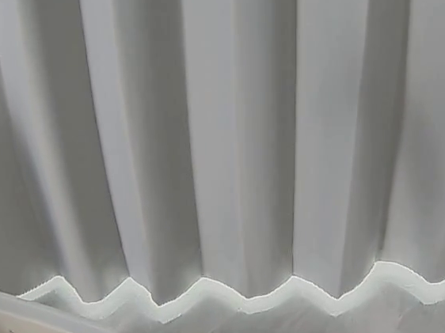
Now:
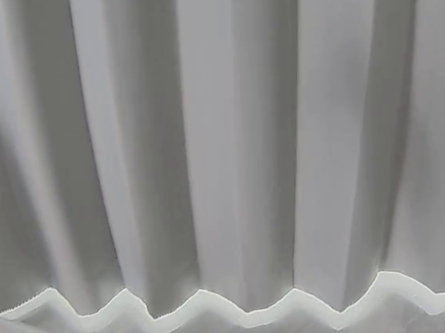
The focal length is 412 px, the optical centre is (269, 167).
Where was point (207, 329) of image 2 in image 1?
[209, 317]
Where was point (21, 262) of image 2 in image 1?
[31, 251]
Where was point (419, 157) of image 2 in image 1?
[414, 150]
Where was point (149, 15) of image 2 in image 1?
[155, 13]
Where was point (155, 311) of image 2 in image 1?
[159, 298]
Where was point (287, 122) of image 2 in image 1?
[287, 117]
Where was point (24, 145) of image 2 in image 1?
[34, 138]
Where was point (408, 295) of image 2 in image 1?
[404, 284]
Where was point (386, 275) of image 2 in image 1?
[382, 264]
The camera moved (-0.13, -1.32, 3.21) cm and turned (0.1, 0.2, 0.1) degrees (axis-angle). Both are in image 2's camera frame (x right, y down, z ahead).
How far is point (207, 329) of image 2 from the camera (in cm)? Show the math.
Same point in image 1: (209, 317)
Lens distortion: too large to triangulate
Estimated depth: about 86.7 cm
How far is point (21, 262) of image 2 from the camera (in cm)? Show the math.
Same point in image 1: (31, 251)
Lens distortion: too large to triangulate
Estimated depth: about 86.4 cm
